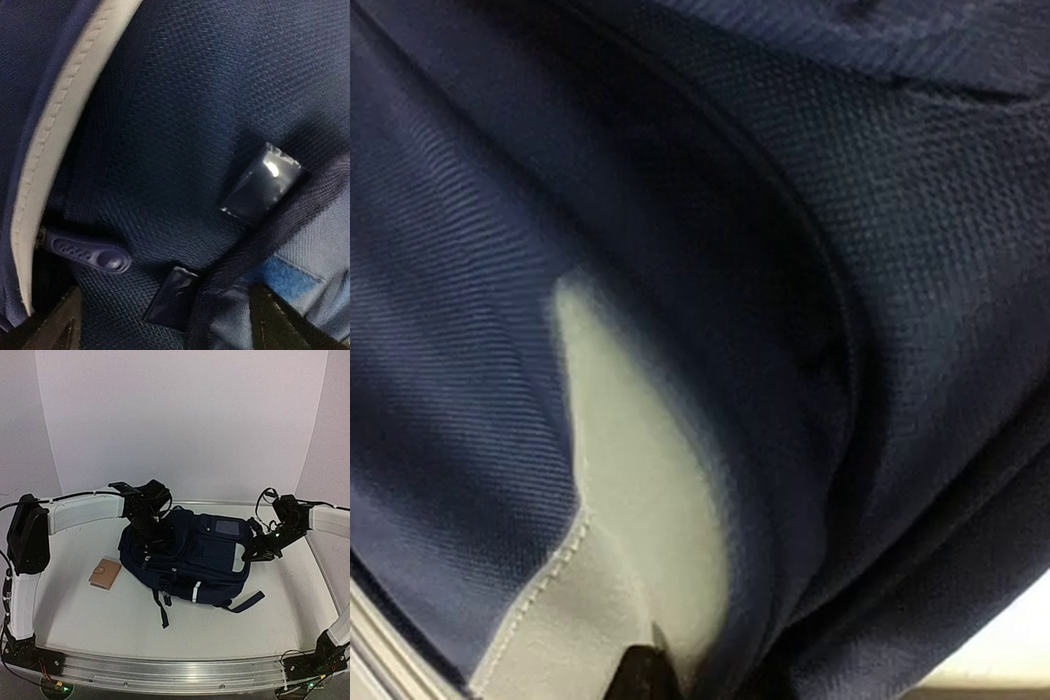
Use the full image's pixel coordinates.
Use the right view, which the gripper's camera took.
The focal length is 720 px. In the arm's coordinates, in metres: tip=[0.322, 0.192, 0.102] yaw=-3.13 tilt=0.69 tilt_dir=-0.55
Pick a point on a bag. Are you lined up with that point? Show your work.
Bag: at (687, 224)
Going straight down, the gripper lands at: (729, 668)
Offset right in the image: about -0.004 m
Offset up in the image: about 0.062 m
Image right, in the arm's axes = (cos(yaw), sin(yaw)) = (cos(-3.13), sin(-3.13)) = (-1.000, -0.012)
Image up, in the arm's axes = (-sin(yaw), cos(yaw)) = (0.012, -1.000)
Move = offset right * image right + offset up * image up = -0.004 * (-1.000, -0.012) + 0.062 * (0.012, -1.000) = (0.005, -0.062) m
Goal = tip + move = (0.322, 0.192) + (0.005, -0.062) = (0.327, 0.130) m
Distance to move = sqrt(0.005^2 + (-0.062)^2) = 0.062 m
Lined up (within 0.02 m)? 0.062 >= 0.02, so no
